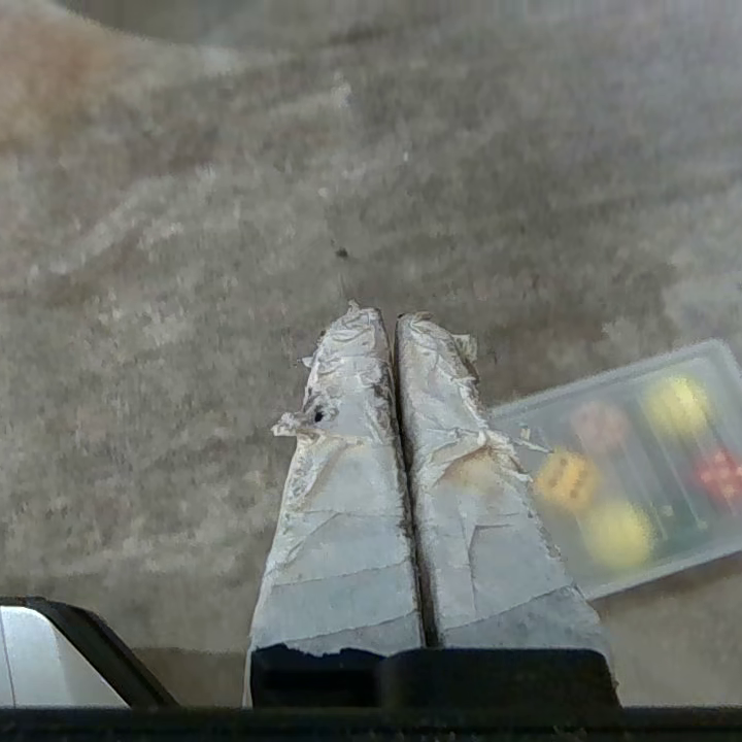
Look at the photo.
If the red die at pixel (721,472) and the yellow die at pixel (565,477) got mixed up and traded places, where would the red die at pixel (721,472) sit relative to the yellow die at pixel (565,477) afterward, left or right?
left

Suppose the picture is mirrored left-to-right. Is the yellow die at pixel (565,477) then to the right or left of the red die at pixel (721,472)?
right

